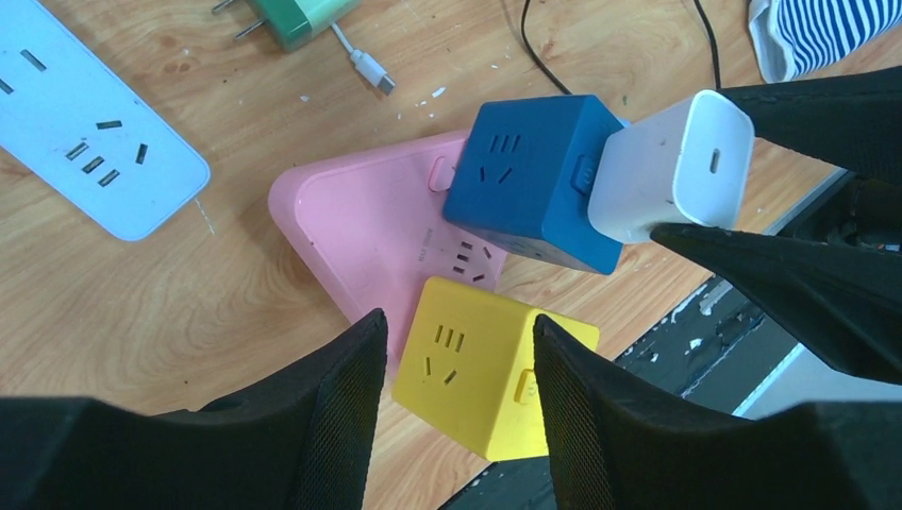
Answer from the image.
If I push the white adapter block near [83, 132] from its right side, will it move toward the centre or away from the centre of the photo?
Answer: away from the centre
Asked to hand over the right-hand one of the two as seen in the picture, which would you give, the blue socket cube near [528, 167] or the white adapter block near [83, 132]?
Answer: the blue socket cube
Suppose the blue socket cube near [528, 167] is centered in the frame; which way should the camera turn to center the pink adapter instead, left or right?
Answer: left
